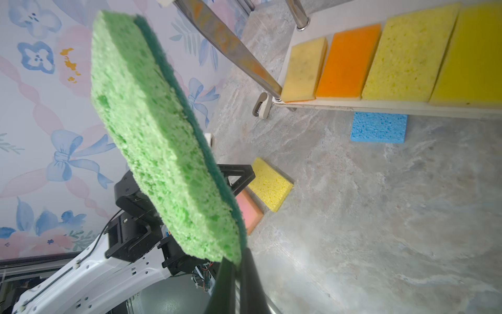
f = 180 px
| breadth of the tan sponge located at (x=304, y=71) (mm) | 74 |
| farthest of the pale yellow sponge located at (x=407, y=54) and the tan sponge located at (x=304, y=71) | tan sponge |
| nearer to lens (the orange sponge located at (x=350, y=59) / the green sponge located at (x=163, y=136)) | green sponge |
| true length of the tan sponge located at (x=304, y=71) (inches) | 4.7 |
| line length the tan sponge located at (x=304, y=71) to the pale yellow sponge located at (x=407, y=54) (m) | 0.151 |
